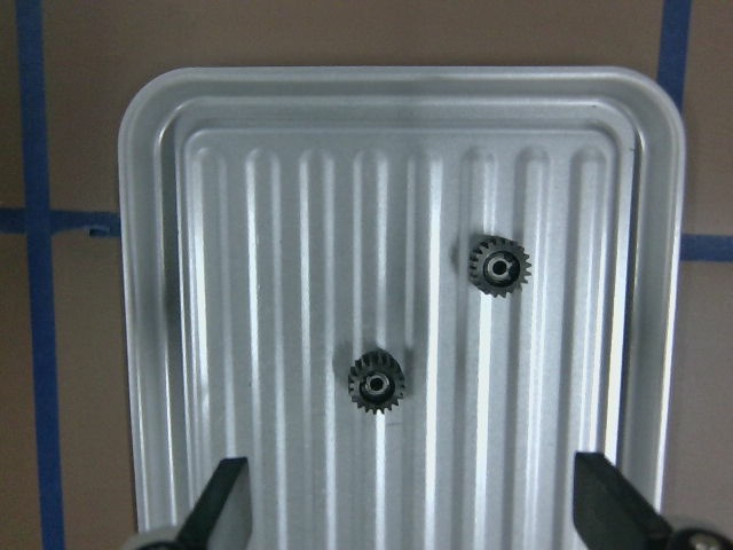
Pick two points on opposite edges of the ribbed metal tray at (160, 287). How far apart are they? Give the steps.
True span ≈ 20.4 cm
Edge pixels: (125, 308), (675, 308)
Span in pixels = 675 - 125 = 550 px
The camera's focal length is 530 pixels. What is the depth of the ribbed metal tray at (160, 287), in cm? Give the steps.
Depth = focal length × true span / span in pixels = 530 × 20.4 / 550 = 19.7 cm
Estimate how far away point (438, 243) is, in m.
0.202
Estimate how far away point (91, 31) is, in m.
0.201
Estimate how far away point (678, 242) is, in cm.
18.9
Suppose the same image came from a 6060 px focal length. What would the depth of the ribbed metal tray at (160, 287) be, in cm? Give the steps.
Depth = focal length × true span / span in pixels = 6060 × 20.4 / 550 = 224.8 cm
